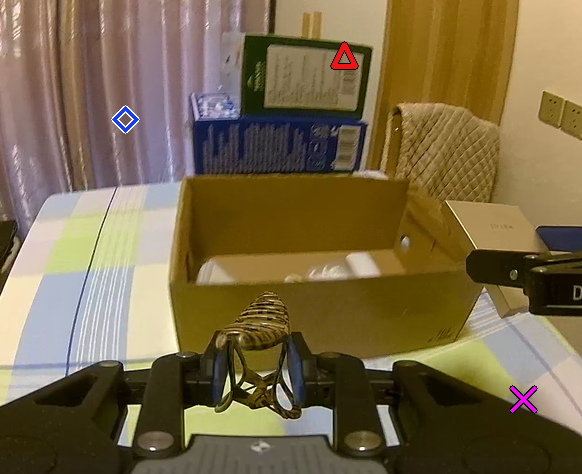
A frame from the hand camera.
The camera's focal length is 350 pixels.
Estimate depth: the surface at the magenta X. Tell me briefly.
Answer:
Somewhere near 33.5 cm.
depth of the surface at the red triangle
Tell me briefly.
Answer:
About 48.8 cm.
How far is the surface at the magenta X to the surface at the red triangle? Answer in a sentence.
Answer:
My estimate is 53.7 cm.
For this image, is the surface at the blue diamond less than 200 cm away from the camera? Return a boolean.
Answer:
True
